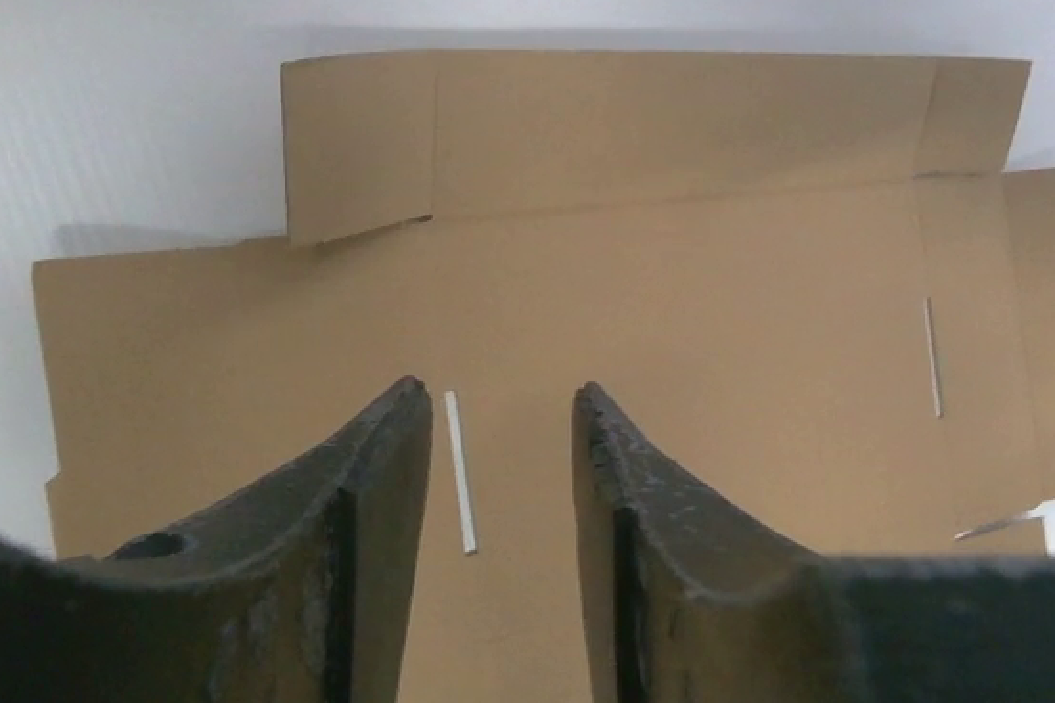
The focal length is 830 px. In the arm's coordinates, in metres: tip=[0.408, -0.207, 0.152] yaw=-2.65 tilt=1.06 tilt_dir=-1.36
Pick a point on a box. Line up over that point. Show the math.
Box: at (728, 232)
Spot straight below the gripper: (325, 386)
Gap right in the image ≈ 0.163 m
Gap up in the image ≈ 0.066 m
Image right, in the arm's axes = (cos(yaw), sin(yaw)) = (cos(-2.65), sin(-2.65)) = (-0.882, -0.472)
Image up, in the arm's axes = (-sin(yaw), cos(yaw)) = (0.472, -0.882)
Move = gap right × image right + gap up × image up = 0.163 × (-0.882, -0.472) + 0.066 × (0.472, -0.882) = (-0.113, -0.135) m
Goal = tip + move = (0.408, -0.207) + (-0.113, -0.135) = (0.295, -0.342) m
Distance to move = √((-0.113)² + (-0.135)²) = 0.176 m
Lined up already (within 0.02 m)? 0.176 ≥ 0.02, so no
